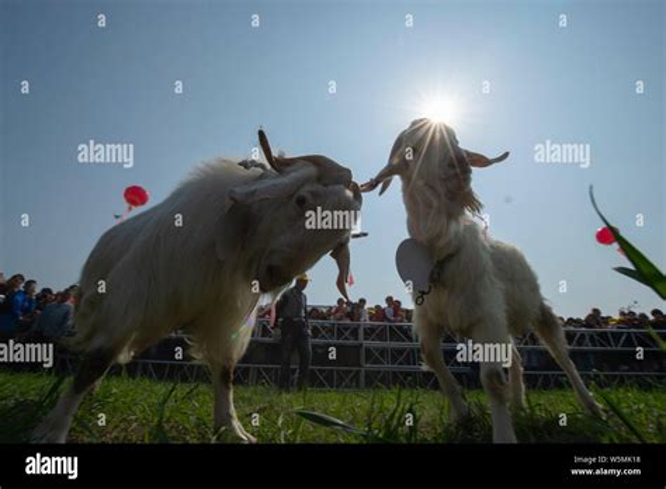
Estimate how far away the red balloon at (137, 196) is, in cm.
508.0
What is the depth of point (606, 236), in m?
4.248
